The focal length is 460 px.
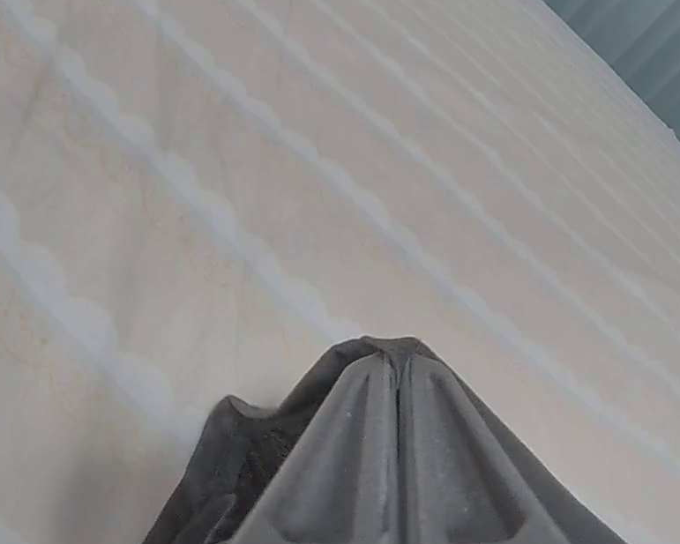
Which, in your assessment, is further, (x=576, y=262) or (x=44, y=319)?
(x=576, y=262)

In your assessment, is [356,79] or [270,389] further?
[356,79]

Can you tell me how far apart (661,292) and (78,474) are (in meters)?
0.505

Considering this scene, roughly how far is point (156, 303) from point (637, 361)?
355 millimetres

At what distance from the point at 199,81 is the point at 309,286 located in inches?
5.27

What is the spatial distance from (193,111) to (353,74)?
0.475ft

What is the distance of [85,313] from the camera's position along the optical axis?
0.553ft

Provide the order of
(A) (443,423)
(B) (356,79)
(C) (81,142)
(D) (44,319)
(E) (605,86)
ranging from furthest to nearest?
(E) (605,86) → (B) (356,79) → (C) (81,142) → (D) (44,319) → (A) (443,423)

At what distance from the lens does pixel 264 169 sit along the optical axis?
9.54 inches

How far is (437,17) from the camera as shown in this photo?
47.7 centimetres

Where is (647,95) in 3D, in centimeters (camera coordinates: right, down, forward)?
(99.5, -51.9, 119.0)

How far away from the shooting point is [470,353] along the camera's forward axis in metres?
0.257

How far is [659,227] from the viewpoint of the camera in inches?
20.37

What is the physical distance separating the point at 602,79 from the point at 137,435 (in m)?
1.012

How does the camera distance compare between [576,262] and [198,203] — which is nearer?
[198,203]

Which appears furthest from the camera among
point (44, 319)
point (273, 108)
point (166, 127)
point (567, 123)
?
point (567, 123)

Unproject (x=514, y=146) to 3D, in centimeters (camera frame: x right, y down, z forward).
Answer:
(16.8, -11.5, 40.6)

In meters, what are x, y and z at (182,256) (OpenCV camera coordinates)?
(-0.069, -0.005, 0.199)

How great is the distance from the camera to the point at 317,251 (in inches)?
9.35

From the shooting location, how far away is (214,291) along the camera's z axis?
20.0 cm

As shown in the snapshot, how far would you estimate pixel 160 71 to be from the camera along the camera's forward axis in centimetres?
23.3

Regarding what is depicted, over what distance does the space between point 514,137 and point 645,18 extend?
3.775 feet

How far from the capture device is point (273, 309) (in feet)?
0.693
